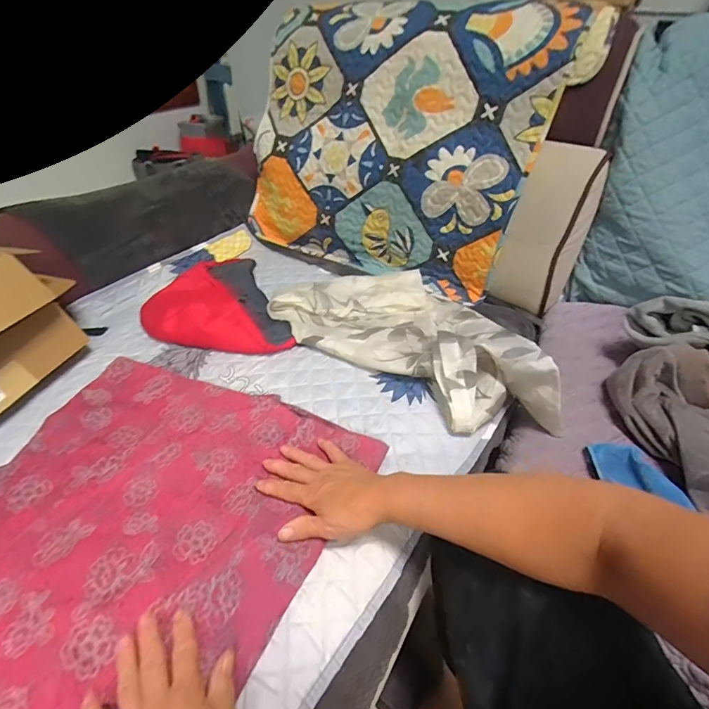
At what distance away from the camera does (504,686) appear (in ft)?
1.28

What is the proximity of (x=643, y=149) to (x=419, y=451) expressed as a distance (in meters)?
0.72

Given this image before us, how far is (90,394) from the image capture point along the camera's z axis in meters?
0.64

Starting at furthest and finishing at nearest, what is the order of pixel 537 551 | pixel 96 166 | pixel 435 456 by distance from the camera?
1. pixel 96 166
2. pixel 435 456
3. pixel 537 551

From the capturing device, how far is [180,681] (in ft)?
1.17

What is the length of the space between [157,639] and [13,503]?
0.28 meters

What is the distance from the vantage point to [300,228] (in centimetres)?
111.2

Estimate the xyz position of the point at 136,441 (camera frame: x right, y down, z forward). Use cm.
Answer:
(-31.3, 12.4, 58.1)

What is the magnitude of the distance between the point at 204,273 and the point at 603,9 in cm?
97.8

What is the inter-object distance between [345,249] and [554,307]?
0.52 m

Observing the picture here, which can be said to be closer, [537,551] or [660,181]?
[537,551]

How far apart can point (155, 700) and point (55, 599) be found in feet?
0.54

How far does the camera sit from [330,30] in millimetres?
987

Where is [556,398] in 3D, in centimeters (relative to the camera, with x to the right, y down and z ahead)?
(29.3, 6.4, 60.5)

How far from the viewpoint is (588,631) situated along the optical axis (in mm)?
362

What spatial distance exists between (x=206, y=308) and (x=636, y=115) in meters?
0.88

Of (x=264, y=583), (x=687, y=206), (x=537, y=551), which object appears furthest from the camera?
(x=687, y=206)

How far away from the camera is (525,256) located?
0.83 meters

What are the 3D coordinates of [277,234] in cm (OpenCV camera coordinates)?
(-22.3, -34.5, 116.9)

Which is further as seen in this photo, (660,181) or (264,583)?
(660,181)

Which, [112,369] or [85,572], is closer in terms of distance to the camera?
[85,572]

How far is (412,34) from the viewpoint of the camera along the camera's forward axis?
0.90 meters

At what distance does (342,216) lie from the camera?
1.03 m
